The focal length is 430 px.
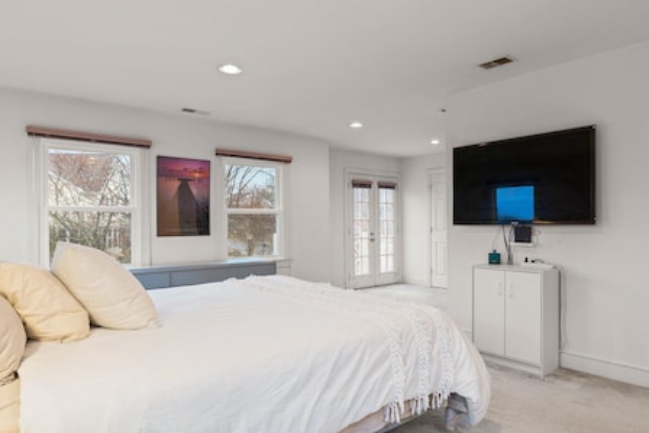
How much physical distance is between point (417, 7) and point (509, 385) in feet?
8.49

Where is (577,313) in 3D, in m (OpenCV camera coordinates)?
(1.99, 0.76, 3.19)

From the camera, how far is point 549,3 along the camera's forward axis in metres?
2.31

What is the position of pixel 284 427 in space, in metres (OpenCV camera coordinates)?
(-0.14, 0.79, 1.61)

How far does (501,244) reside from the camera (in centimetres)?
369

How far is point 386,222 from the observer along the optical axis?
7.79 m

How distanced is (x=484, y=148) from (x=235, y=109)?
260 cm

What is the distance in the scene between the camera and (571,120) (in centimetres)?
322

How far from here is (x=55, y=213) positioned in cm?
428

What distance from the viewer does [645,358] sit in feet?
9.21

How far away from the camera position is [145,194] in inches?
184

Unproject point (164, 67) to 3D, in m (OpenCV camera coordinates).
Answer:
(-1.22, -1.15, 3.43)

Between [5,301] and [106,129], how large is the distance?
319 cm

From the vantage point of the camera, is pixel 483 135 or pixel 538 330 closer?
pixel 538 330

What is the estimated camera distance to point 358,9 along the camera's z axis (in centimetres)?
244

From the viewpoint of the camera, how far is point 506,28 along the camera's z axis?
8.63 ft

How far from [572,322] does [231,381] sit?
9.36 feet

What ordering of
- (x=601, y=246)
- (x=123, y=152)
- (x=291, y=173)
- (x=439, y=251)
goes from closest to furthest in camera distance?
1. (x=601, y=246)
2. (x=123, y=152)
3. (x=291, y=173)
4. (x=439, y=251)

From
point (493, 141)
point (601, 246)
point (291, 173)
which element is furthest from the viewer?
point (291, 173)

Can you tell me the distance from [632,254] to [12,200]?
5.07 metres

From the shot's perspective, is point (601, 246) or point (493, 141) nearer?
point (601, 246)

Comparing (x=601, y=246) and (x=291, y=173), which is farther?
(x=291, y=173)

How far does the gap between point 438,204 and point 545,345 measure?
442 centimetres
